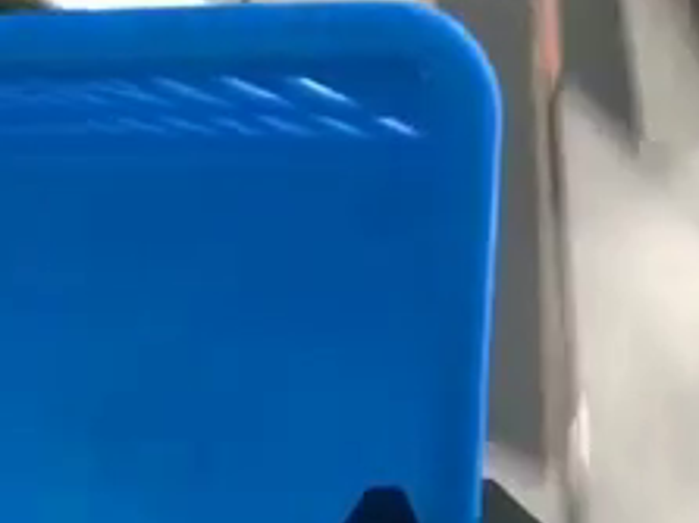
How far off is the spot at (167, 264) from whoever took this picture? (Unit: cm) Digits only.
=> 17.2
The spot at (120, 186) is how far from the camera? (Unit: cm) Digits only.
=> 17.1
what depth is the spot at (101, 167) at
(Unit: cm) Digits only.
=> 17.1
